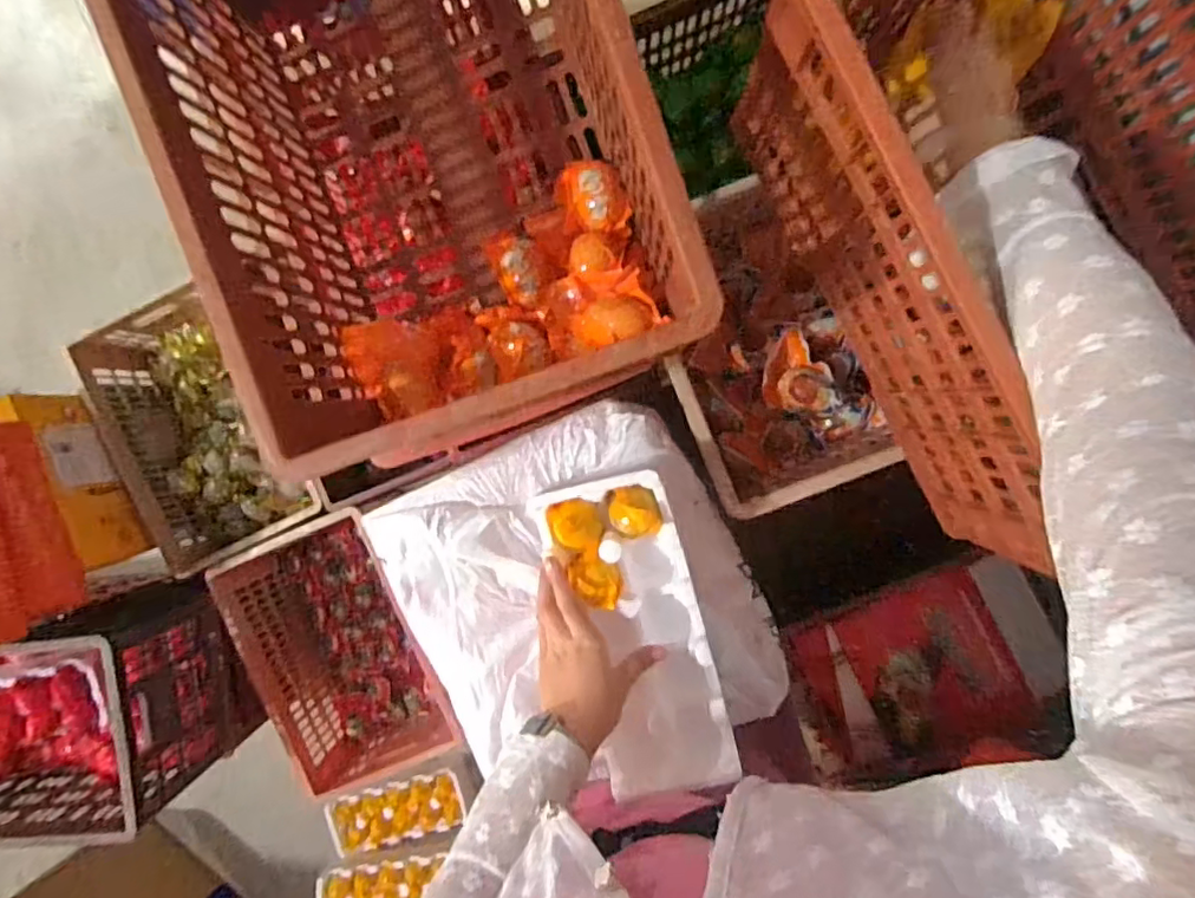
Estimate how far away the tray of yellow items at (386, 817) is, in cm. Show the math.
Opposite edges: (330, 830), (462, 795)
True size ≈ 28.8 cm
Apparent size = √((462 − 330)² + (830 − 795)²) = 137 px
Focal length ≈ 670 px
Distance = focal length × true size ÷ apparent size = 670 × 28.8 ÷ 137 = 140.8 cm
